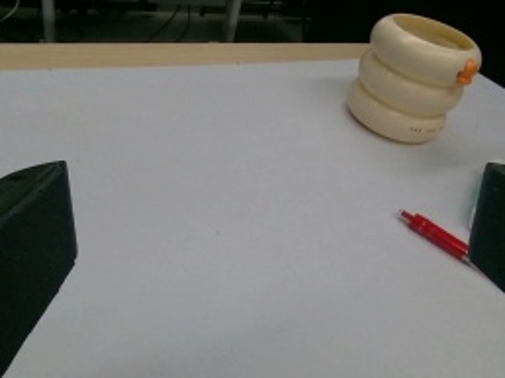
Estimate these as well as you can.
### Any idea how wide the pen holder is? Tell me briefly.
9.7 centimetres wide.

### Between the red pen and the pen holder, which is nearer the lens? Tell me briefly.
I'd say the red pen.

